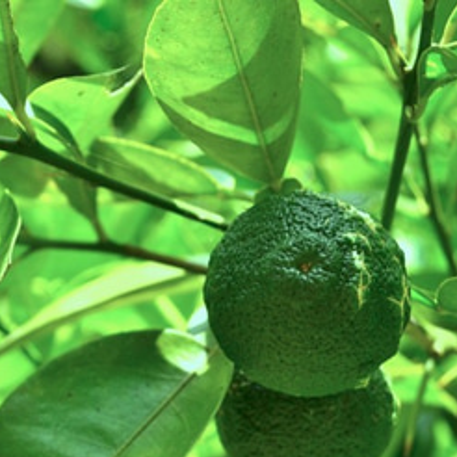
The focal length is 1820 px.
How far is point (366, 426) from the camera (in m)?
0.411
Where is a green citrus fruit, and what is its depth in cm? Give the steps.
Pixel: (307, 294)
Edges: (225, 233), (389, 357)
Apparent span = sqrt((389 - 225)^2 + (357 - 233)^2) = 206 px
Physical span ≈ 4.2 cm
Depth = focal length * physical span / apparent span = 1820 * 4.2 / 206 = 37.1 cm
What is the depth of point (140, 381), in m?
0.398
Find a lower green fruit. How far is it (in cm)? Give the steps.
Pixel: (305, 435)
Edges: (220, 435), (392, 431)
Apparent span = sqrt((392 - 220)^2 + (435 - 431)^2) = 172 px
Physical span ≈ 3.9 cm
Depth = focal length * physical span / apparent span = 1820 * 3.9 / 172 = 41.3 cm
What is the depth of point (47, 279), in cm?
52.9
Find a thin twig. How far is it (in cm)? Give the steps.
Pixel: (114, 251)
Edges: (19, 238), (205, 266)
Apparent span = sqrt((205 - 19)^2 + (266 - 238)^2) = 188 px
Physical span ≈ 4.6 cm
Depth = focal length * physical span / apparent span = 1820 * 4.6 / 188 = 44.5 cm
